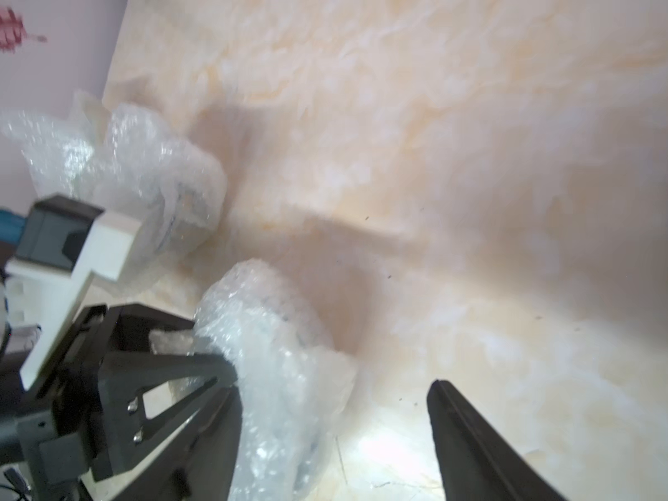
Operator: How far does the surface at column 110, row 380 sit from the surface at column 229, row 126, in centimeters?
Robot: 25.8
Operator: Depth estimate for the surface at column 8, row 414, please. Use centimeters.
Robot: 15.1
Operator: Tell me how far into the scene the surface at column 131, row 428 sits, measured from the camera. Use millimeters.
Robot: 166
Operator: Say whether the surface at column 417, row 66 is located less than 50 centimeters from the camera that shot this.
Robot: yes
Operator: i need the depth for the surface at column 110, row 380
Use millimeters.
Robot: 154
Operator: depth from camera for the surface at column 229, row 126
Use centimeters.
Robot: 31.9
